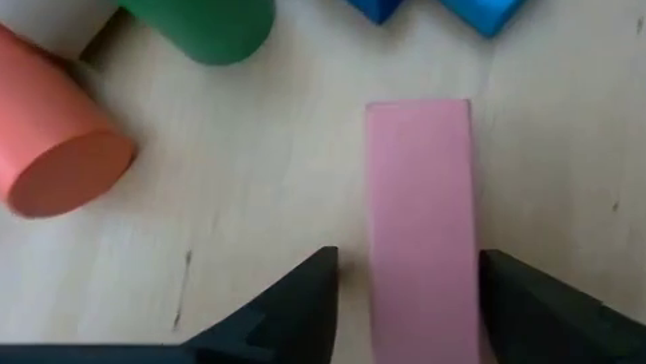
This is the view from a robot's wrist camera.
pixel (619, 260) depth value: 10 centimetres
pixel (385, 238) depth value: 10 centimetres
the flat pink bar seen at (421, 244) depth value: 10 centimetres
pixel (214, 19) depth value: 10 centimetres
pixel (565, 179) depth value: 10 centimetres
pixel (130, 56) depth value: 13 centimetres
